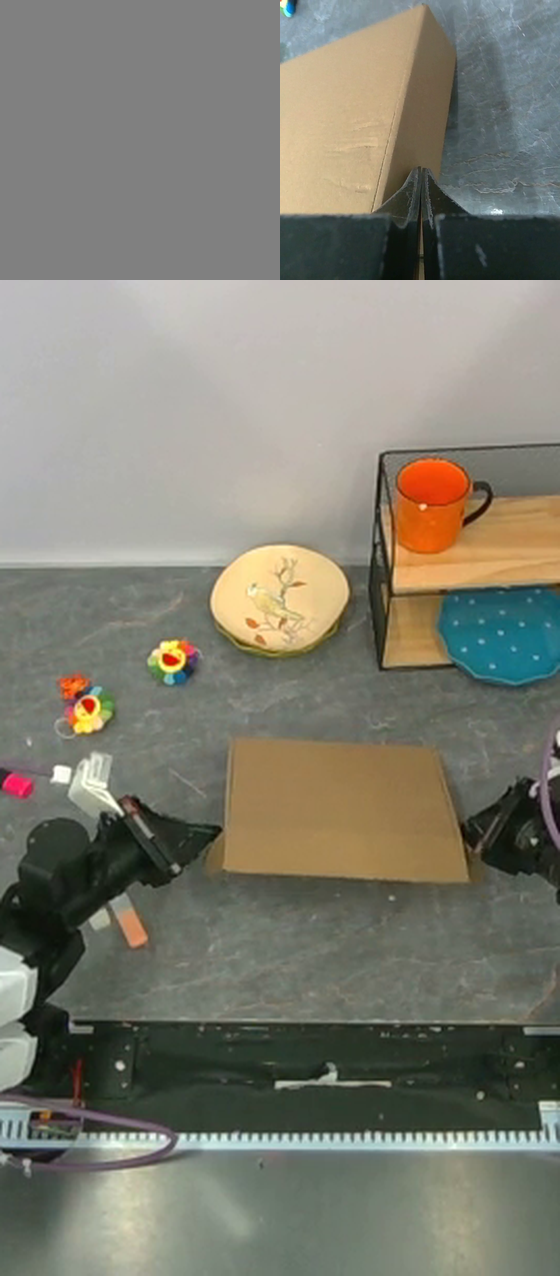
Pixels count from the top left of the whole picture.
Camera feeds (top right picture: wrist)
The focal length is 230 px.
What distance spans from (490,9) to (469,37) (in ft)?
0.09

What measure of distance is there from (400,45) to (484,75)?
0.08 meters

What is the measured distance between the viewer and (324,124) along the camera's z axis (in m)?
0.18

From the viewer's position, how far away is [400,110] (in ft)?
0.48

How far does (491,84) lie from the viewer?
201 millimetres

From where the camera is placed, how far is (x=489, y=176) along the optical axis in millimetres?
206

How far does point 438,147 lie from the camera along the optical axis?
7.49 inches

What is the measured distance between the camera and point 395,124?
5.66 inches

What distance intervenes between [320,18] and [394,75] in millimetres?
302

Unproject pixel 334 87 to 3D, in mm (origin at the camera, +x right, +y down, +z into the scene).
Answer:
(-72, -44, 194)

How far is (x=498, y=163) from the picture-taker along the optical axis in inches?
7.86

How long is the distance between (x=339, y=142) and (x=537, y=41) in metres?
0.17

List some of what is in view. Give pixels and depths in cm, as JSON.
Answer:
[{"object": "grey tabletop", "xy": [531, 117], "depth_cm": 18.1}]

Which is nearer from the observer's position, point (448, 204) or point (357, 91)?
point (448, 204)

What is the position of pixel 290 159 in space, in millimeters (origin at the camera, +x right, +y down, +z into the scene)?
(-108, 16, 192)

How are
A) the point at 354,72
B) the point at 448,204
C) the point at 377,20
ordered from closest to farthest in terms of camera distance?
1. the point at 448,204
2. the point at 354,72
3. the point at 377,20

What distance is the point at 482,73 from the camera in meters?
0.20

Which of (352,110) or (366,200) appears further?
(352,110)
